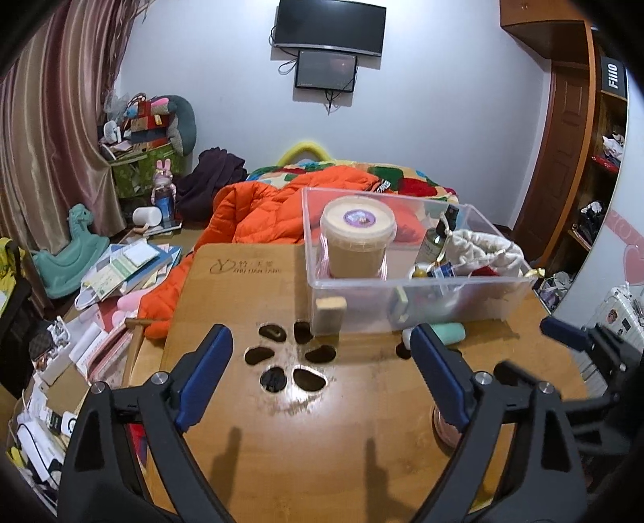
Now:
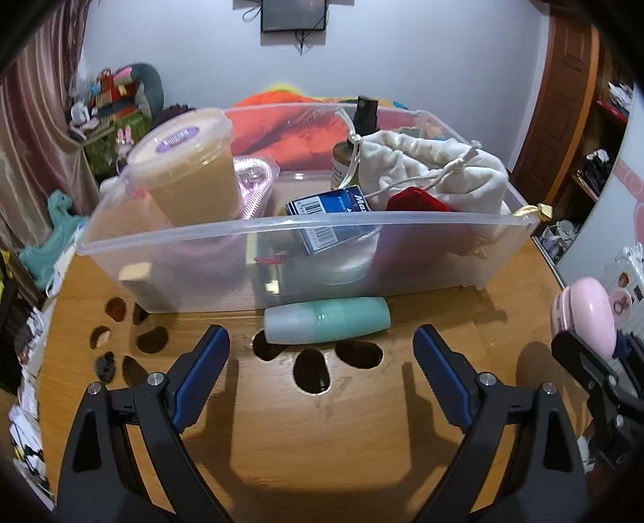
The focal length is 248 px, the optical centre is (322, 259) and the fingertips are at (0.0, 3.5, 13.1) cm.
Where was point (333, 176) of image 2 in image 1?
[424, 251]
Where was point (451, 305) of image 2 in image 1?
[489, 329]
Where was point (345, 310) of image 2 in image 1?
[446, 330]
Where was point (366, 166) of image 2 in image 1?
[452, 249]
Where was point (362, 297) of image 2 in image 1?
[450, 322]
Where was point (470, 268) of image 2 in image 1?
[498, 307]
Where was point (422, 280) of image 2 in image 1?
[475, 314]
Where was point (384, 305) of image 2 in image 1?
[462, 327]
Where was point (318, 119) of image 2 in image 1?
[405, 207]
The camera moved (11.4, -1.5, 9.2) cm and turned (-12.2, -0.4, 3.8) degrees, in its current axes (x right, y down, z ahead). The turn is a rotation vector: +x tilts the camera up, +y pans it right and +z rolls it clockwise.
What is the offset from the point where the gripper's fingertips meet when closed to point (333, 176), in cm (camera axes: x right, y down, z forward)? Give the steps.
Same point in image 1: (424, 251)
Lens distortion: too large to triangulate
Depth ≈ 17.8 cm
Right of the camera ≈ 0.9 cm
Down from the camera ≈ -6.2 cm
From the fingertips = (right, down, depth) - fingertips = (0.9, -6.2, 17.8) - (0.0, 3.5, 13.1) = (0.9, -9.7, 4.7) cm
Would closing now pinch that exact spot? no
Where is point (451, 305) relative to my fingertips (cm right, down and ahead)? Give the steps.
Same point in image 1: (489, 329)
Lens distortion: too large to triangulate
Depth ≈ 15.5 cm
Right of the camera ≈ 9.1 cm
Down from the camera ≈ 3.2 cm
From the fingertips = (right, down, depth) - fingertips = (9.1, 3.2, 15.5) - (0.0, 3.5, 13.1) = (9.1, -0.3, 2.4) cm
Would closing now pinch that exact spot? no
